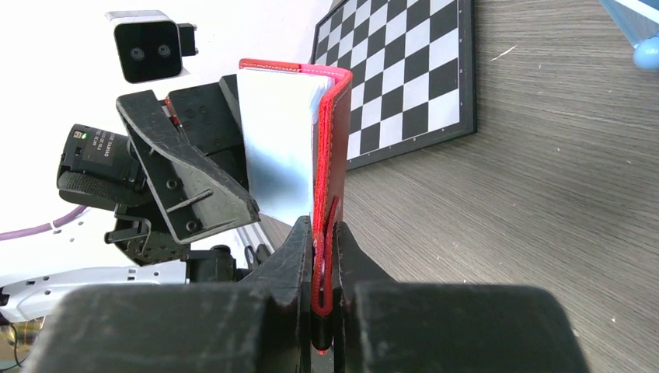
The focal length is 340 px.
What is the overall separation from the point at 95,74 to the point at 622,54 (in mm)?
711

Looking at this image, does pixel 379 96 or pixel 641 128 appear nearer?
pixel 641 128

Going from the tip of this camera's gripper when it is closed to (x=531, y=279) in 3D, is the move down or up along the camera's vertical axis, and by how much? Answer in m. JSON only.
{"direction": "down", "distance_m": 0.053}

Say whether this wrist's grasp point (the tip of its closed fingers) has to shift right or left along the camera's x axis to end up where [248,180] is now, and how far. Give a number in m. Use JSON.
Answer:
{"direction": "left", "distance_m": 0.055}

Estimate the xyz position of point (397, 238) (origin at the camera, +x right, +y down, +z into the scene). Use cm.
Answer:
(7.2, 5.6, 36.9)

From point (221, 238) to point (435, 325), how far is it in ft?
2.769

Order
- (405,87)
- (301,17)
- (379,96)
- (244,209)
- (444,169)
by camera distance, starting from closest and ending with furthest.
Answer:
(244,209)
(444,169)
(405,87)
(379,96)
(301,17)

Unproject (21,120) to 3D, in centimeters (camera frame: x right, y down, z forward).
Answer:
(-52.1, -11.2, 55.9)

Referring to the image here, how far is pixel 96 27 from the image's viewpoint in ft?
1.809

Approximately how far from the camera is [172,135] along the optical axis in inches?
7.99

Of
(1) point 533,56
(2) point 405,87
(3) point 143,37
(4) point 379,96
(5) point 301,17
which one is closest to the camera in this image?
(3) point 143,37

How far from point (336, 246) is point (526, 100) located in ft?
0.866

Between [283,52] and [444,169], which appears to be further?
[283,52]

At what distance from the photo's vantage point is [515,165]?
28.1cm

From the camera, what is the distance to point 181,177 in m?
0.214

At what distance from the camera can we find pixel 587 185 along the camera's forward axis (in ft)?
0.775

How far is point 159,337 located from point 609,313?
10.69 inches

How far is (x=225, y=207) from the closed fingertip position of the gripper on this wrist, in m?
0.065

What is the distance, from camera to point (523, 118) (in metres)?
0.285

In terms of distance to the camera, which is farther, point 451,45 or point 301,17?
point 301,17

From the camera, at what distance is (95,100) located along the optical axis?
592 millimetres

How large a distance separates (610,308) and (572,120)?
135 millimetres

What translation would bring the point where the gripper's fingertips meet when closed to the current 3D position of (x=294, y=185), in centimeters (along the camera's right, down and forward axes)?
(-1.8, -1.8, 4.9)

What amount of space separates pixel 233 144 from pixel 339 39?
37.3 cm

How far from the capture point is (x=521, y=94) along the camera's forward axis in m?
0.292

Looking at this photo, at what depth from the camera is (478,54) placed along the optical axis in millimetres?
338

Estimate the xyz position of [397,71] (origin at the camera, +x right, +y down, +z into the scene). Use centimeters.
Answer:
(7.9, -14.0, 40.3)
